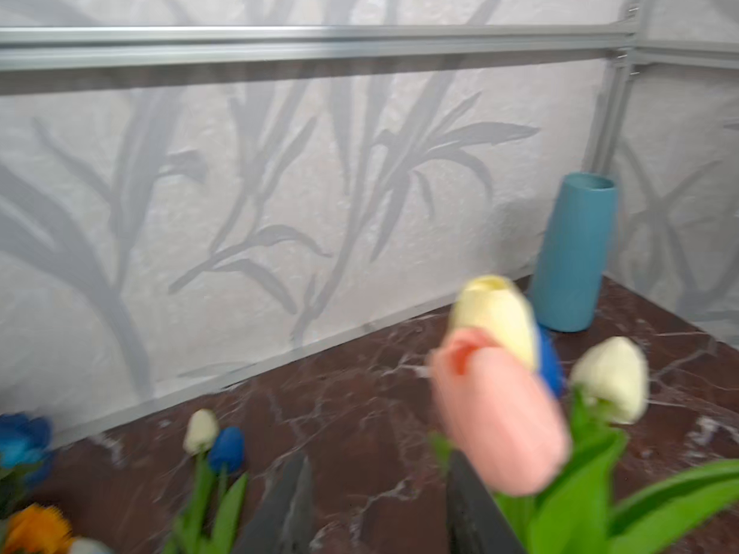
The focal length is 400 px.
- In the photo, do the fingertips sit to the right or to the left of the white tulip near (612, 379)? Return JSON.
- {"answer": "left"}
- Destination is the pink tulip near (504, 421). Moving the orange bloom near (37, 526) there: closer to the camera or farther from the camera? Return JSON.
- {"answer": "closer"}
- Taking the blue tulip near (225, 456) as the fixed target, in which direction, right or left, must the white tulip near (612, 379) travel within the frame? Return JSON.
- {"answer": "left"}
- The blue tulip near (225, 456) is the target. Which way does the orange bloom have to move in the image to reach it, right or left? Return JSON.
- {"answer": "right"}
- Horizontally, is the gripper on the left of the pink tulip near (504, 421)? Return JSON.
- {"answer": true}
